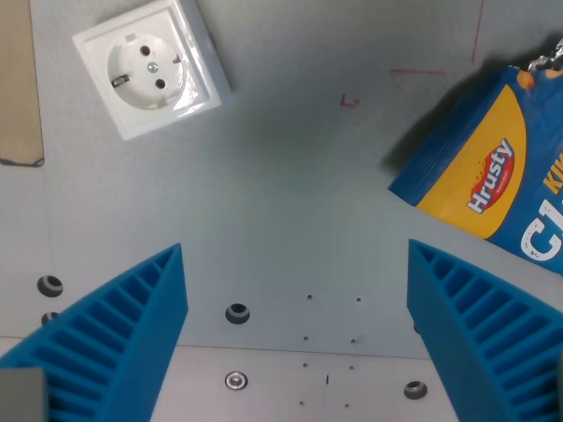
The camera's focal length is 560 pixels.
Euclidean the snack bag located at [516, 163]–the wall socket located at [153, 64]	9.6 inches.
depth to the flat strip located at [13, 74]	15.6 inches.
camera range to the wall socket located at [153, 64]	14.2 inches.
